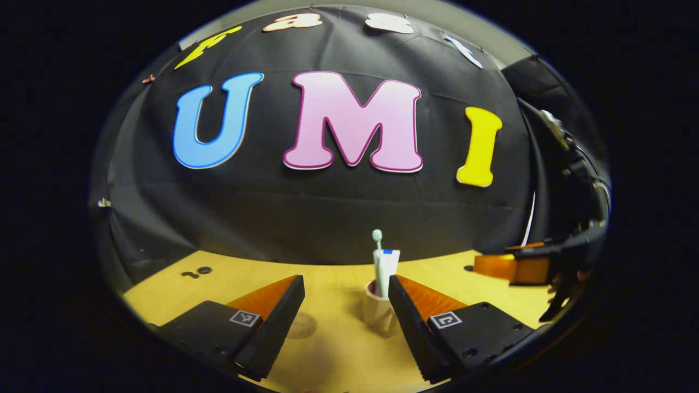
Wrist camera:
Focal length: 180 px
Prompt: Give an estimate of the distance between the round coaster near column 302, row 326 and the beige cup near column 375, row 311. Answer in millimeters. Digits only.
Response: 144

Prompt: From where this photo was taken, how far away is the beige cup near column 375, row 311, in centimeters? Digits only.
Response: 24.1

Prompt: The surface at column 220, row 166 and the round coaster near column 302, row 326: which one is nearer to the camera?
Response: round coaster near column 302, row 326

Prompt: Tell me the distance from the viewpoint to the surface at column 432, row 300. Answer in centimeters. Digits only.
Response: 9.4

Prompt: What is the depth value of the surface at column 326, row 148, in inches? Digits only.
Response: 16.1

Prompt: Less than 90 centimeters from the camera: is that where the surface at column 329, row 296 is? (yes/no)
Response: yes

